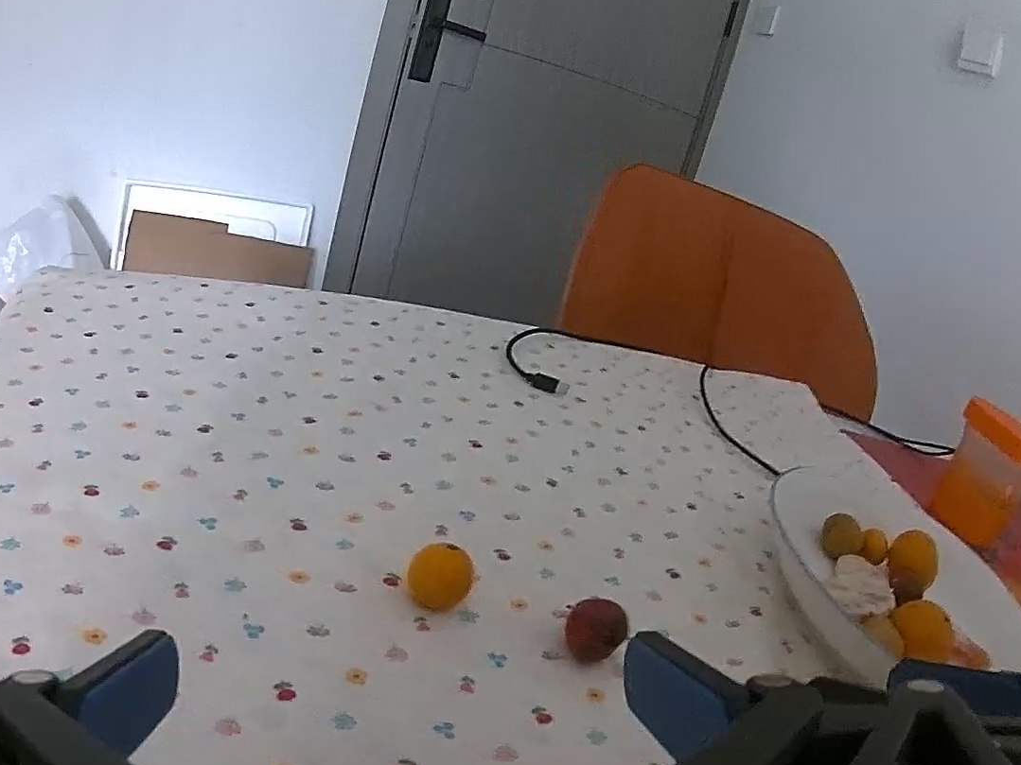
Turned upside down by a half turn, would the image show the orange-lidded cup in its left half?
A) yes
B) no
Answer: A
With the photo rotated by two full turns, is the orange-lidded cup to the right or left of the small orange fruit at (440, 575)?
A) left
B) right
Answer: B
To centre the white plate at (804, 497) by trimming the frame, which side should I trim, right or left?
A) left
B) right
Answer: A
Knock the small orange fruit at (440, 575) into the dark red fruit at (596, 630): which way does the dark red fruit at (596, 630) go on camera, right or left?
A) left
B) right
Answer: B
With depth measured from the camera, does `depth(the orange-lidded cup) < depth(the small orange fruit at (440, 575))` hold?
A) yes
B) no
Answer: B
